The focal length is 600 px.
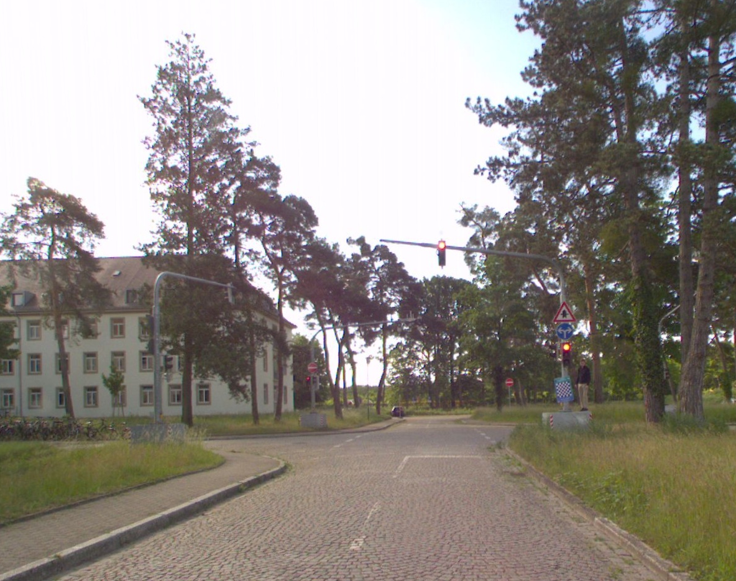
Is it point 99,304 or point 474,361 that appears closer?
point 474,361

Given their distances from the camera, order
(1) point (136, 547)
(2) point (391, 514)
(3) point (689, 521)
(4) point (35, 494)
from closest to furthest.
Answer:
1. (3) point (689, 521)
2. (1) point (136, 547)
3. (2) point (391, 514)
4. (4) point (35, 494)

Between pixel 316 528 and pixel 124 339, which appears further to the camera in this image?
pixel 124 339

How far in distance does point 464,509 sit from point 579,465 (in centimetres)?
381

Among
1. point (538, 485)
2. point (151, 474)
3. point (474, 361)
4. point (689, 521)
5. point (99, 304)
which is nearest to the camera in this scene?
point (689, 521)

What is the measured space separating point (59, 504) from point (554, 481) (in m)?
8.36

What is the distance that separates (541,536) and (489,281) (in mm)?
45068

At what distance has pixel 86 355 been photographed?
65202 mm

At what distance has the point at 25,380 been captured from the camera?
65.4m

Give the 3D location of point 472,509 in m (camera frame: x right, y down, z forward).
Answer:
(1.52, 3.10, 8.20)

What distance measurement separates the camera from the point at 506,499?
354 inches

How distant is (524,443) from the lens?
1720 cm

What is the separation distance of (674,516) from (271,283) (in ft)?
118

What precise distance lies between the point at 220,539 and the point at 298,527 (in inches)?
37.5

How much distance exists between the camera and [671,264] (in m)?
23.7

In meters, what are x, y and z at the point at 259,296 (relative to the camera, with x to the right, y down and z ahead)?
(-6.45, 0.53, 38.44)

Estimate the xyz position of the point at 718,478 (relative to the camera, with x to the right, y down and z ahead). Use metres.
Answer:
(4.01, 2.07, 6.26)

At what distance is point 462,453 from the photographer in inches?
695

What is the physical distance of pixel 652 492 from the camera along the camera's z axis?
647 centimetres

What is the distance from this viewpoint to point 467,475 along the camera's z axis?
12.4 m

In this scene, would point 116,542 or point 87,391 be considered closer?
point 116,542

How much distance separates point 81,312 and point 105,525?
207 feet

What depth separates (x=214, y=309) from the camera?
37512 mm
